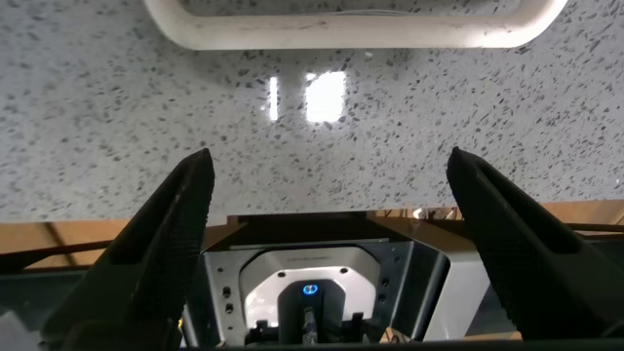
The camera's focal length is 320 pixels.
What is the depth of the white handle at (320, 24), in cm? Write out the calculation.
Actual size ≈ 14.2 cm
Opposite edges: (157, 24), (548, 24)
Apparent size = 548 − 157 = 391 px
Depth = focal length × actual size / apparent size = 320 × 14.2 / 391 = 11.6 cm
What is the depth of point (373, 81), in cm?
16.0
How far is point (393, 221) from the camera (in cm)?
33.4
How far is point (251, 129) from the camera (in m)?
0.170
